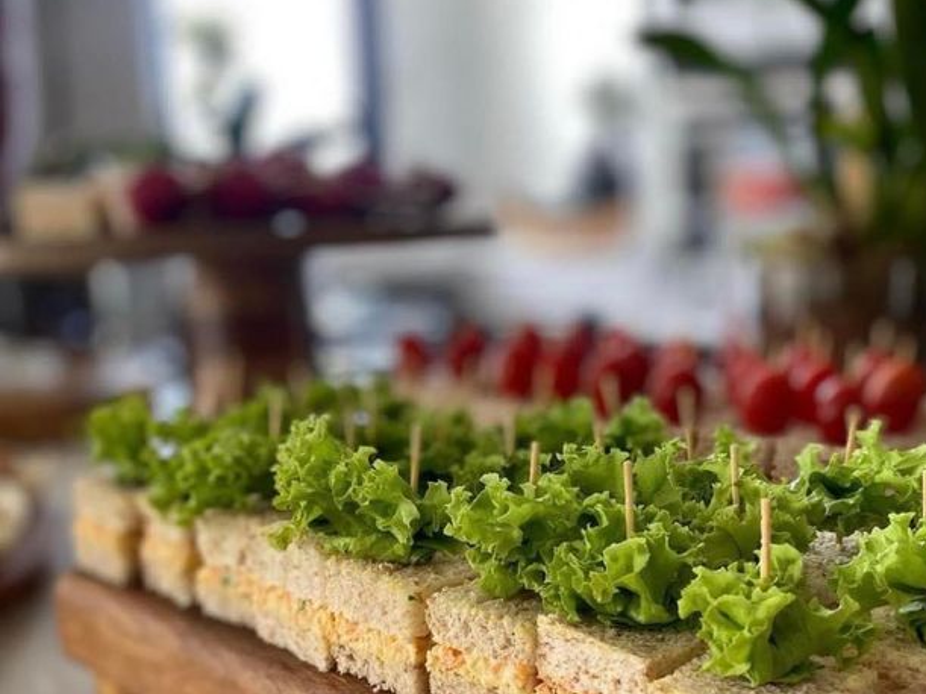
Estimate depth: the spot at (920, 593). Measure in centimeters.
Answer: 47.7
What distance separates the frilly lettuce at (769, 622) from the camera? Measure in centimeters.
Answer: 45.2
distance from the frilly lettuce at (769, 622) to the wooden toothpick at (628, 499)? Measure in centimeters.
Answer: 6.0
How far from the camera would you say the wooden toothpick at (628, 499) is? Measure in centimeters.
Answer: 49.6
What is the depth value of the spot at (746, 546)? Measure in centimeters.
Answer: 50.6
